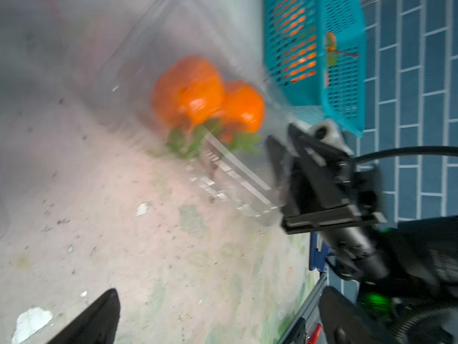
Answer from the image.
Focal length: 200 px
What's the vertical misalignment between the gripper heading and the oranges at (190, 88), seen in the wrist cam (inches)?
up by 2.8

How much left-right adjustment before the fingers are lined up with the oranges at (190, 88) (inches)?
left by 0.9

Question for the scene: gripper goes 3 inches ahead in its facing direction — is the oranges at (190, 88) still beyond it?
yes

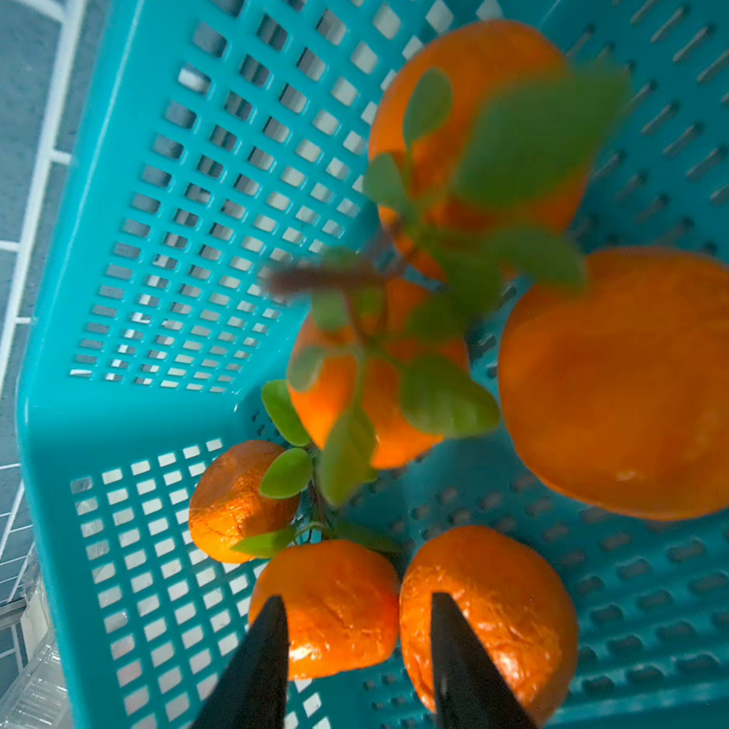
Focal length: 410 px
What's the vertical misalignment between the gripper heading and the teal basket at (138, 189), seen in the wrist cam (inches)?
up by 3.1

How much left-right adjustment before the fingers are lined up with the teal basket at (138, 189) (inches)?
left by 3.0

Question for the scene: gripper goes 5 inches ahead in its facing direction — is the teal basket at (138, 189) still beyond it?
no

